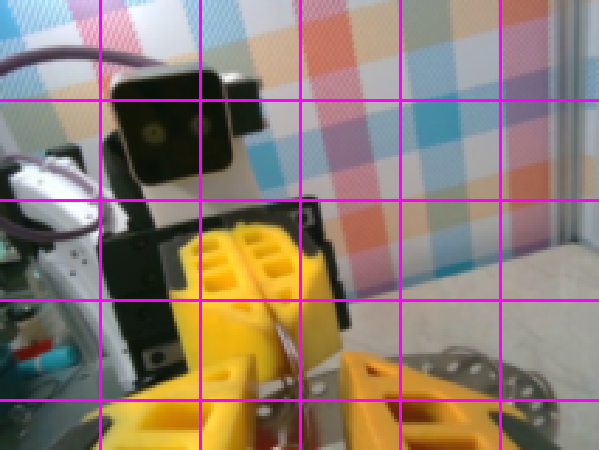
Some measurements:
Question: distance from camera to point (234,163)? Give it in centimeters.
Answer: 17.0 centimetres or so.

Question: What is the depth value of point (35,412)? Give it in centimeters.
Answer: About 66.6 centimetres from the camera.

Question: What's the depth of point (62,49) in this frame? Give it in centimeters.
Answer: Somewhere near 19.9 centimetres.

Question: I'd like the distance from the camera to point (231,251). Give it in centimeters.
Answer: It's roughly 13.3 centimetres from the lens.

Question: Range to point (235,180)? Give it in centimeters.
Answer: Its depth is about 17.3 centimetres.

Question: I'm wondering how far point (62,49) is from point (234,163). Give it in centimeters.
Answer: They're about 12.0 centimetres apart.

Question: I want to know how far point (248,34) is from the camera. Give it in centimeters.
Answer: Roughly 64.5 centimetres.

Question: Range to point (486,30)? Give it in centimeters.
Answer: Looks like 68.5 centimetres.

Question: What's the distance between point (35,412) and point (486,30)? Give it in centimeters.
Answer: My estimate is 104.4 centimetres.

